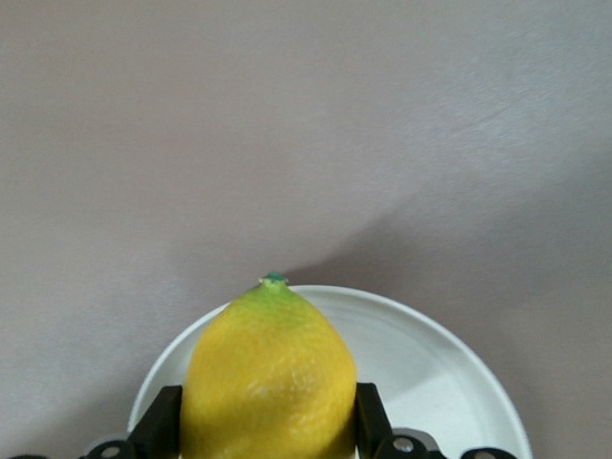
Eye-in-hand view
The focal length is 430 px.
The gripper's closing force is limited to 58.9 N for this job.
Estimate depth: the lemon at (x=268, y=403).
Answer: Roughly 4.7 inches.
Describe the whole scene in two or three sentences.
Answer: A yellow lemon with a greenish tip is between the black fingers of a gripper, over or on a round white plate. The plate sits on a plain greyish surface, with soft shadows falling across it.
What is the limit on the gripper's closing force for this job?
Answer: The closing force is limited to 58.9 N.
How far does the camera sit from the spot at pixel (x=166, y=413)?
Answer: Roughly 5.2 inches.
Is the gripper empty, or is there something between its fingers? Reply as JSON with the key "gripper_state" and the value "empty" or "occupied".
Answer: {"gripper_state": "occupied"}
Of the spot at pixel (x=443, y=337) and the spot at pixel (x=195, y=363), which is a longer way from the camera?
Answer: The spot at pixel (x=443, y=337).
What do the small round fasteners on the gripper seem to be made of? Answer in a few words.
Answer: Shiny metal
